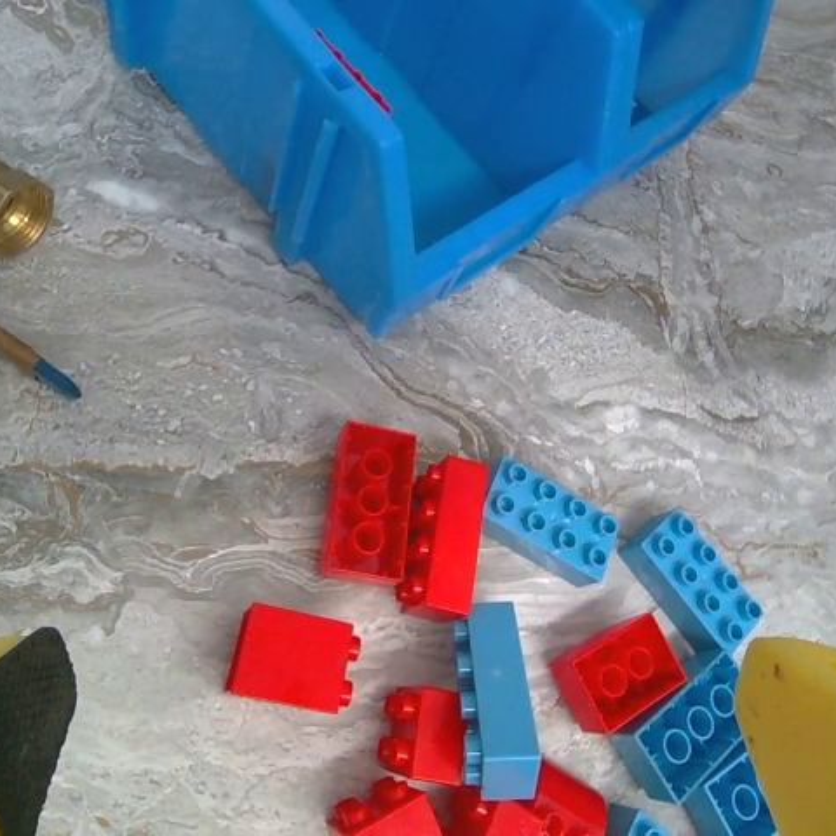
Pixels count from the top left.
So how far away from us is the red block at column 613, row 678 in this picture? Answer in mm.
288mm

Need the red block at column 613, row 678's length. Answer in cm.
5.2cm

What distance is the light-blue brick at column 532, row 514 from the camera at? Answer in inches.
11.7in

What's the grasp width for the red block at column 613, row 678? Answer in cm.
3.6cm

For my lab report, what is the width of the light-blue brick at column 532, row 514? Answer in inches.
1.4in

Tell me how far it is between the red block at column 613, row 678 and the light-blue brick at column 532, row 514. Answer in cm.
7.6cm

